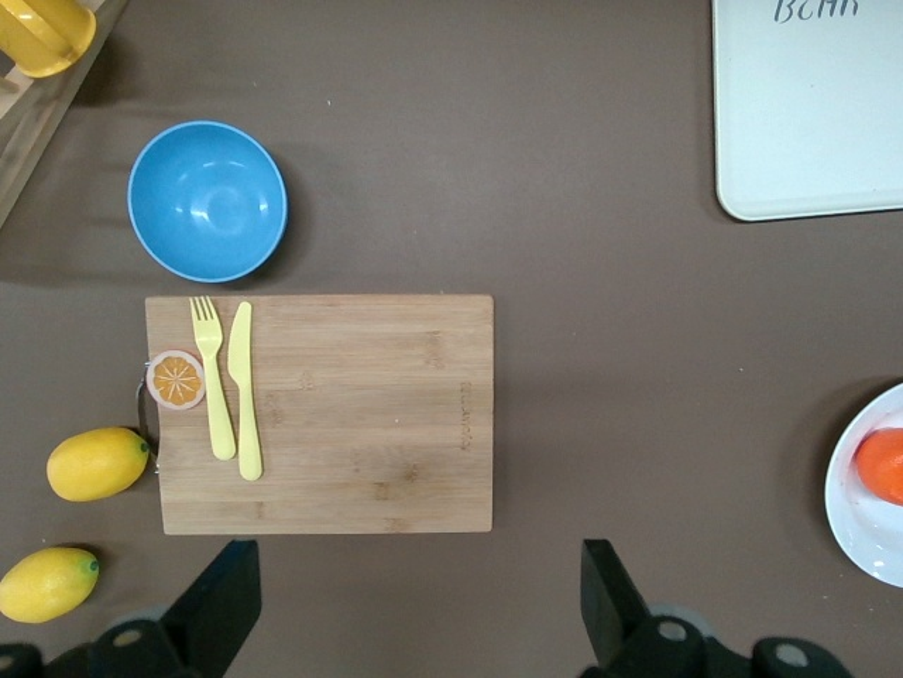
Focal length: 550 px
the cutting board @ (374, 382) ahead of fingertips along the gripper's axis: 0.365 metres
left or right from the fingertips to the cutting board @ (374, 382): Left
